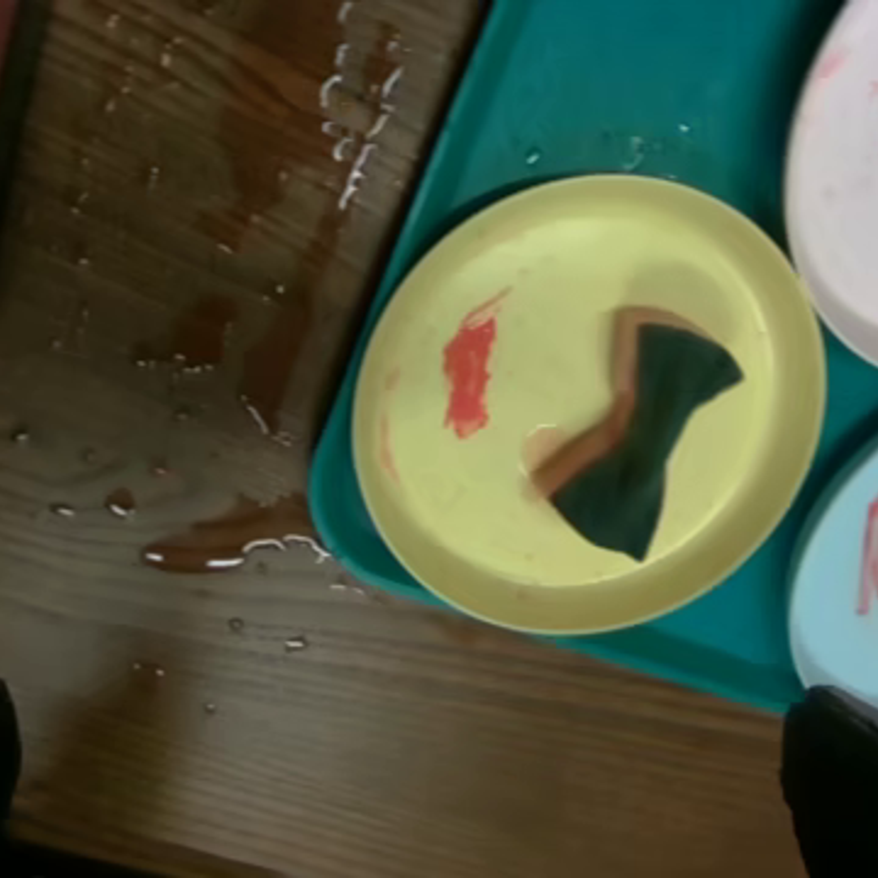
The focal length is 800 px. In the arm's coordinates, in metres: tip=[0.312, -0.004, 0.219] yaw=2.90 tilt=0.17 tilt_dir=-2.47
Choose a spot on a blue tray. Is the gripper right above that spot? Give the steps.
Blue tray: at (630, 86)
Where the gripper would land: (339, 347)
Gap right in the image ~ 0.107 m
Gap up in the image ~ 0.096 m
Image right, in the arm's axes = (cos(yaw), sin(yaw)) = (cos(2.90), sin(2.90)) = (-0.971, 0.239)
Image up, in the arm's axes = (-sin(yaw), cos(yaw)) = (-0.239, -0.971)
Move = gap right * image right + gap up * image up = 0.107 * (-0.971, 0.239) + 0.096 * (-0.239, -0.971) = (-0.127, -0.068) m
Target = tip + move = (0.312, -0.004) + (-0.127, -0.068) = (0.185, -0.072) m
Length of the move = sqrt((-0.127)**2 + (-0.068)**2) = 0.144 m
Lined up (within 0.02 m)? 0.144 >= 0.02, so no
